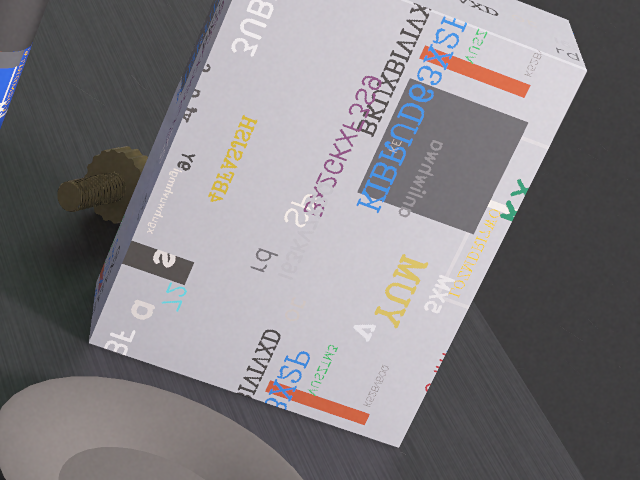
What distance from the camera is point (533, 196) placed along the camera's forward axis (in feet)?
12.980

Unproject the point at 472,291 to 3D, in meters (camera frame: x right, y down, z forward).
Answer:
(0.070, 0.024, 1.015)

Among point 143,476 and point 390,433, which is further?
point 390,433

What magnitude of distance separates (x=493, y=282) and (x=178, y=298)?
2.570 meters

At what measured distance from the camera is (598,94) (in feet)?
15.113

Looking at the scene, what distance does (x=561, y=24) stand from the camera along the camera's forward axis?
3.315 ft

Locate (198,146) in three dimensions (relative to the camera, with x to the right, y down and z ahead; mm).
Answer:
(-54, -41, 978)

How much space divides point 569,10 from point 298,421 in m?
4.101

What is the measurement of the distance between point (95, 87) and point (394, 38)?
0.360m

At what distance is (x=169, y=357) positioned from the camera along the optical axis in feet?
3.366

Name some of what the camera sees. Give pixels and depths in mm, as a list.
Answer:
- box [333, 197]: 992 mm

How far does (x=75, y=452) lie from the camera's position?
0.930 meters

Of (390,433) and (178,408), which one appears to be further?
(390,433)

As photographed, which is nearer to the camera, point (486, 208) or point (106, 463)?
point (106, 463)

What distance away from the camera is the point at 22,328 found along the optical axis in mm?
1010

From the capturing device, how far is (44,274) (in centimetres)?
106.3

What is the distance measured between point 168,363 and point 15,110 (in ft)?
0.797

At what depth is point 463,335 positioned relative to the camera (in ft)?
3.900
